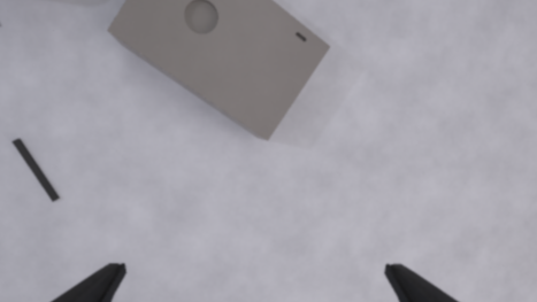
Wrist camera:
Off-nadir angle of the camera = 12 degrees
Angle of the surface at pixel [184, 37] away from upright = 90 degrees
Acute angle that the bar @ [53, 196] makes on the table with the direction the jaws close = 63 degrees
